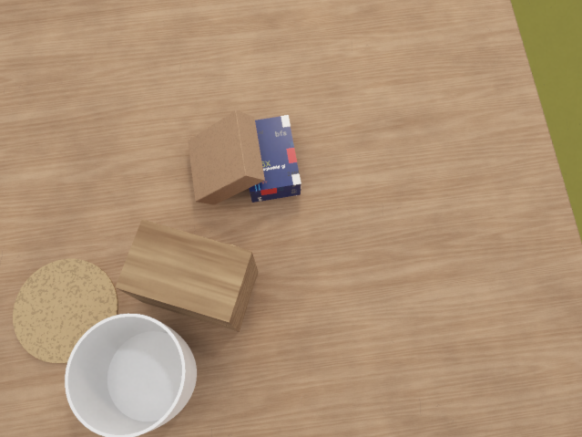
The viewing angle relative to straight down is 17°.
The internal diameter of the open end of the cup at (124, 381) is 87 millimetres.
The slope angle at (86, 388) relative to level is 87°.
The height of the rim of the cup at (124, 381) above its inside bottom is 79 millimetres.
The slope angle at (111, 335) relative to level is 87°.
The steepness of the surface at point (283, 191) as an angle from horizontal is 89°.
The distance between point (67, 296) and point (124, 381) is 97 millimetres.
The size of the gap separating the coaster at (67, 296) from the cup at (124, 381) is 13 millimetres.
